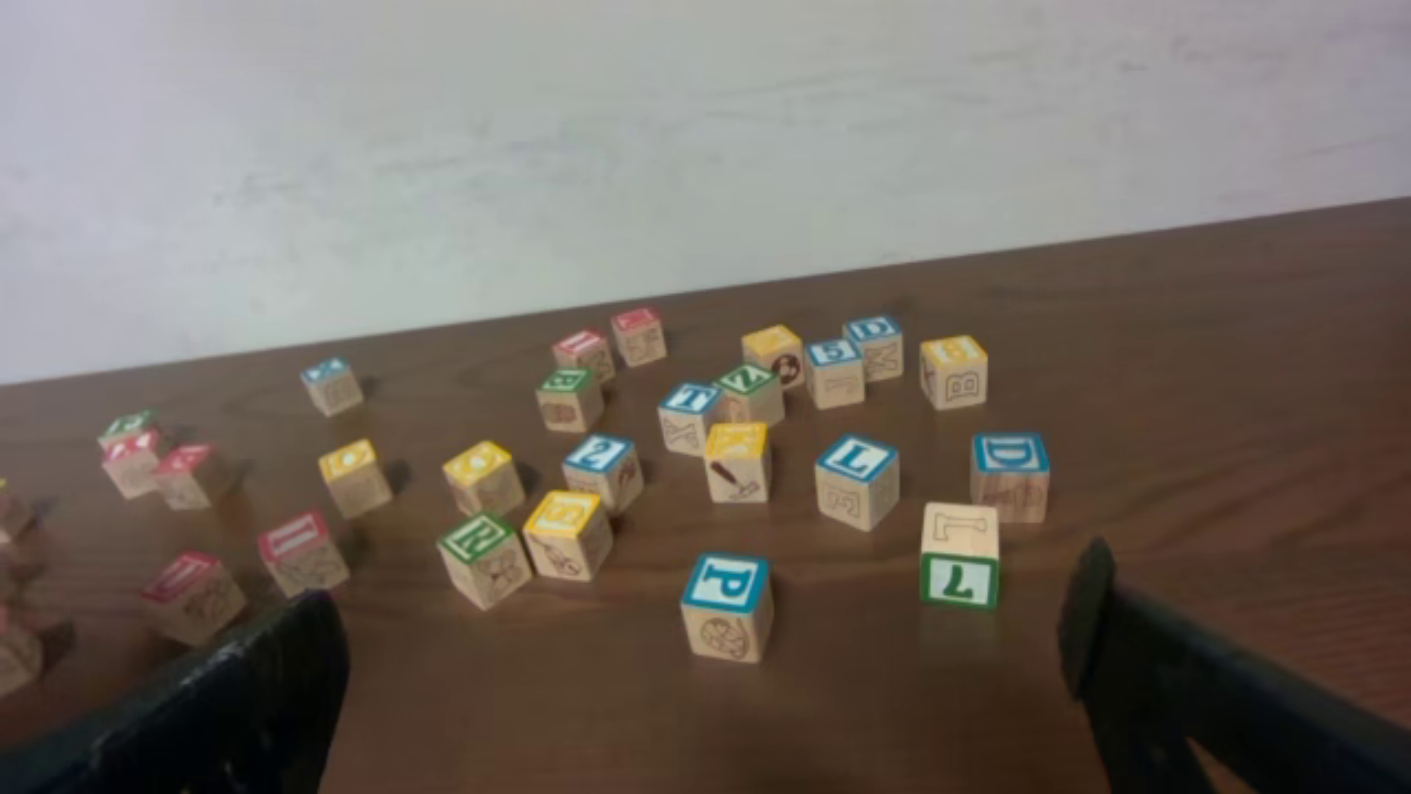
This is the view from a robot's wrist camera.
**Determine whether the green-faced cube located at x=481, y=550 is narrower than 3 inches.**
yes

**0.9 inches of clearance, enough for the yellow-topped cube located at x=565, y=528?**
no

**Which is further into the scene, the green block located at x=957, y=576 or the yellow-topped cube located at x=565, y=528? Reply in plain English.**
It's the yellow-topped cube.

